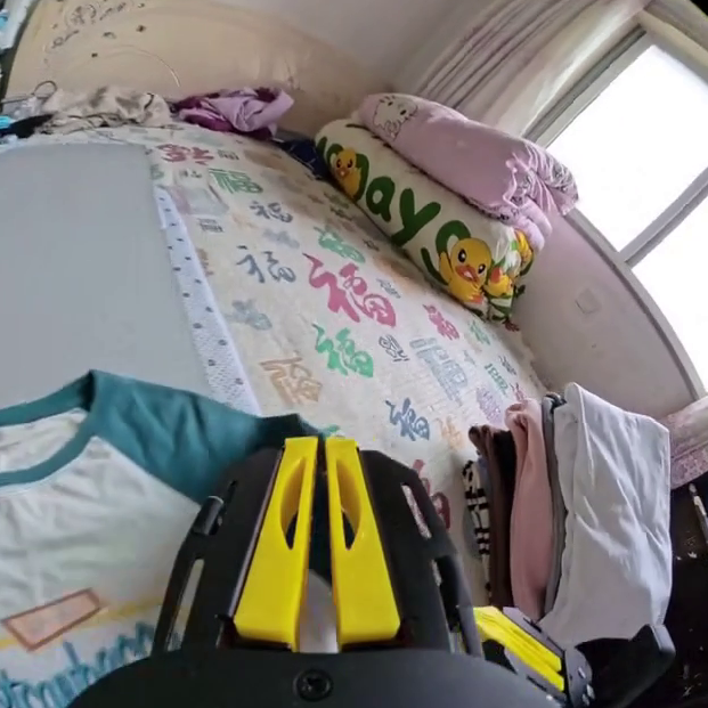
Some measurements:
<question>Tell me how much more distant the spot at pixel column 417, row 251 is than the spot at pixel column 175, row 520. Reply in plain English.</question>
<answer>833 mm more distance.</answer>
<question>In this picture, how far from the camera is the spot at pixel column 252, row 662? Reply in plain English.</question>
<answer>36 mm from the camera.</answer>
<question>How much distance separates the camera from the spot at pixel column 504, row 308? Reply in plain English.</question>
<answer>About 1191 mm from the camera.</answer>
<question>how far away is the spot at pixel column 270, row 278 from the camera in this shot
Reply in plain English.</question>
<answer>The camera is 562 mm from the spot at pixel column 270, row 278.</answer>
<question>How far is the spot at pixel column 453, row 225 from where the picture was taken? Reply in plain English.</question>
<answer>937 mm or so.</answer>
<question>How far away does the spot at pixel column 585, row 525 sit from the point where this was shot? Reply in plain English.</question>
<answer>315 mm, roughly.</answer>
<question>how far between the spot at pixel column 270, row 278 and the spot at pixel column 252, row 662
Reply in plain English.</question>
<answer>Roughly 574 mm in a straight line.</answer>
